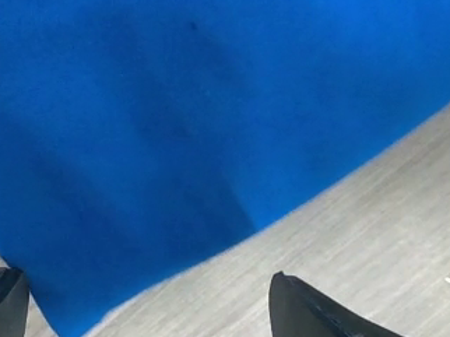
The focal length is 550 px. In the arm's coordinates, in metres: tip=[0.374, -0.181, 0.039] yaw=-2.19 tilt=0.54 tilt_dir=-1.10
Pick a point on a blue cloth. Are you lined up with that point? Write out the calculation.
Blue cloth: pixel (125, 67)
Going straight down, the gripper lands at: (138, 265)
Gap right in the image ≈ -0.004 m
Gap up in the image ≈ 0.056 m
Image right, in the arm's axes = (cos(yaw), sin(yaw)) = (cos(-2.19), sin(-2.19)) = (-0.580, -0.814)
Image up, in the arm's axes = (-sin(yaw), cos(yaw)) = (0.814, -0.580)
Move = gap right * image right + gap up * image up = -0.004 * (-0.580, -0.814) + 0.056 * (0.814, -0.580) = (0.048, -0.029) m
New position = tip + move = (0.374, -0.181) + (0.048, -0.029) = (0.422, -0.210) m
Length of the move = sqrt(0.048^2 + (-0.029)^2) = 0.056 m
Lined up (within 0.02 m)? 0.056 >= 0.02, so no
